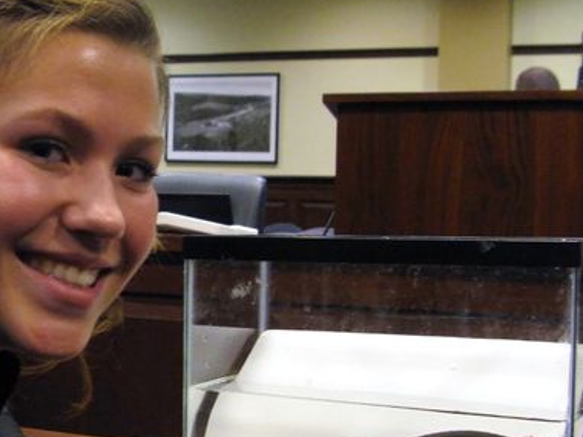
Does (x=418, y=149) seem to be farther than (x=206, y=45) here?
No

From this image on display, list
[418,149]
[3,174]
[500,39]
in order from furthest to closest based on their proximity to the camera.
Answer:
[500,39]
[418,149]
[3,174]

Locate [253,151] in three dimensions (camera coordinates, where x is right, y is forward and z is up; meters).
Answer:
(-0.30, 9.77, 0.54)

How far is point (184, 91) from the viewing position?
10.0 m

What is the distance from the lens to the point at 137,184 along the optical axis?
101cm

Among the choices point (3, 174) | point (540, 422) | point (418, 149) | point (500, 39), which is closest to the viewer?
point (3, 174)

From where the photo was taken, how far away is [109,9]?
0.99 m

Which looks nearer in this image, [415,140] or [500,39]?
[415,140]

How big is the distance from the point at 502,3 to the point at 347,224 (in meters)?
6.46

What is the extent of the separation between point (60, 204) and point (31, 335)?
110mm

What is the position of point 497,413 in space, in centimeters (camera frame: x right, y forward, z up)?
(18, 109, -17)

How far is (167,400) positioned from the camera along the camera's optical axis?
8.81 feet

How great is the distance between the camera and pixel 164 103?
112cm

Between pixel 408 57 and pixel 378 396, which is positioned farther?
pixel 408 57

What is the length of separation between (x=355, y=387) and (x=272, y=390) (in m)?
0.09

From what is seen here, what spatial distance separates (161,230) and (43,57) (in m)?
1.67

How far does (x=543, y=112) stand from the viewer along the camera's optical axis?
2527 mm

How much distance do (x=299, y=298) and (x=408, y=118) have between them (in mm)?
1491

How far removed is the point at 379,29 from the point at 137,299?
6.89 metres

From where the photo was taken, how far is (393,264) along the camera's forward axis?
44.2 inches

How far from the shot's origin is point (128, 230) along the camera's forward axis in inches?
39.6

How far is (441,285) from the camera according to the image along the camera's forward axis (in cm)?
113

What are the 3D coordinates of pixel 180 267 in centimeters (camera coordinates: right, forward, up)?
(-25, 276, -11)
